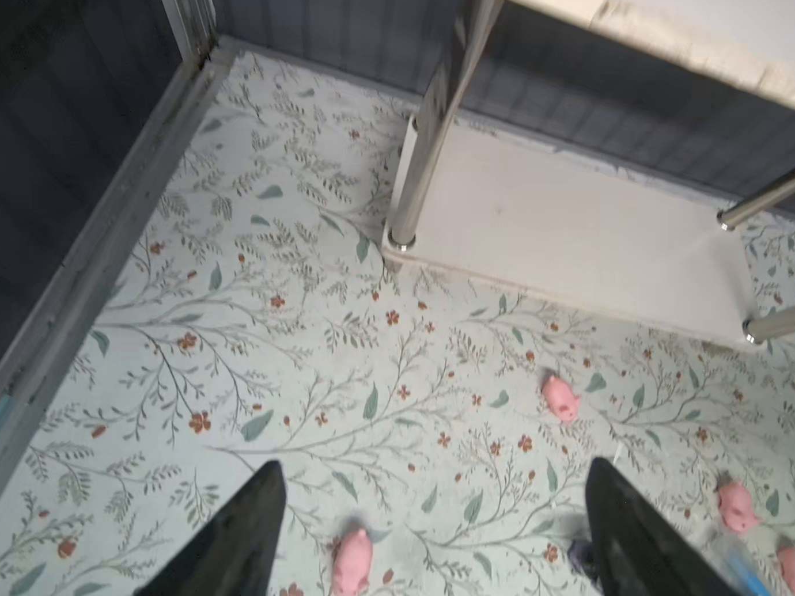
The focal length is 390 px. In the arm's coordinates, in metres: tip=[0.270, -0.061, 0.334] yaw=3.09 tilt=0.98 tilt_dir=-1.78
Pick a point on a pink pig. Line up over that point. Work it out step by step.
Pink pig: pixel (355, 551)
Going straight down, the gripper lands at: (353, 484)
Offset right in the picture ≈ 0.005 m
Offset up in the picture ≈ -0.047 m
Picture right, in the arm's axes = (cos(yaw), sin(yaw)) = (cos(3.09), sin(3.09)) = (-0.999, 0.052)
Picture up, in the arm's axes = (-sin(yaw), cos(yaw)) = (-0.052, -0.999)
Move = offset right × picture right + offset up × picture up = 0.005 × (-0.999, 0.052) + (-0.047) × (-0.052, -0.999) = (-0.003, 0.047) m
Goal = tip + move = (0.270, -0.061) + (-0.003, 0.047) = (0.267, -0.014) m
Length of the move = √((-0.003)² + 0.047²) = 0.047 m
Already lined up (within 0.02 m)? 0.047 ≥ 0.02, so no
